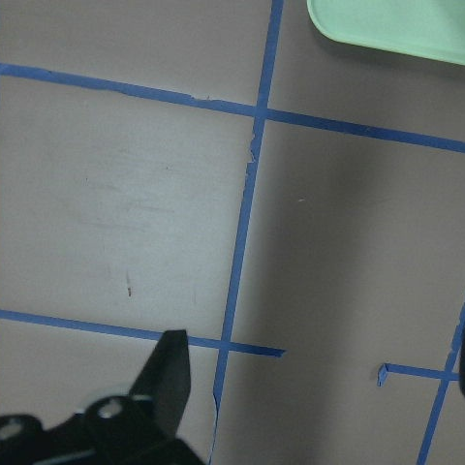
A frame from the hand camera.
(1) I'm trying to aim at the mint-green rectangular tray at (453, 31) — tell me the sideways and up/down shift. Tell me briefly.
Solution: Move 0.122 m to the right and 0.159 m up.
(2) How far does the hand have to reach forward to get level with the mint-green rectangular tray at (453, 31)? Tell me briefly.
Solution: Roughly 0.271 m.
